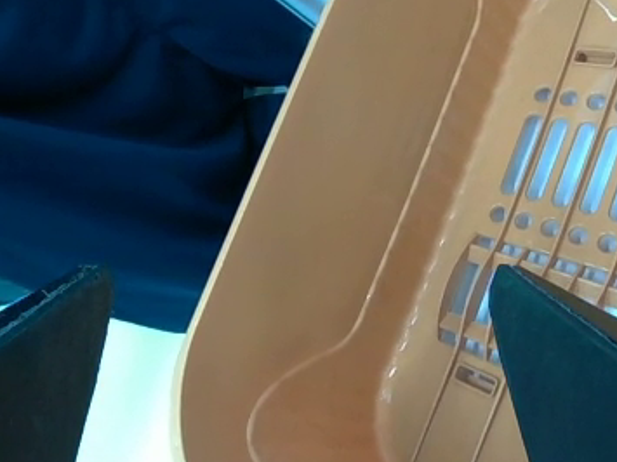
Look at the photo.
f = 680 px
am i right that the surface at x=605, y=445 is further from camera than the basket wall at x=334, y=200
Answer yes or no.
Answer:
No
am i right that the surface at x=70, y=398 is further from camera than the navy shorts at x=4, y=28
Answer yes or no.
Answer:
No
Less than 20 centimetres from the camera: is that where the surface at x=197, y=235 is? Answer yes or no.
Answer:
No
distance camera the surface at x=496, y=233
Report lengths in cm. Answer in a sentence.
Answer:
The distance between the lens and the surface at x=496, y=233 is 39.4 centimetres.
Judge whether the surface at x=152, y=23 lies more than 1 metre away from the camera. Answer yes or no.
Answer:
No
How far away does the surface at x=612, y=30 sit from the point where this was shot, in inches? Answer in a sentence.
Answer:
The surface at x=612, y=30 has a depth from the camera of 15.1 inches.
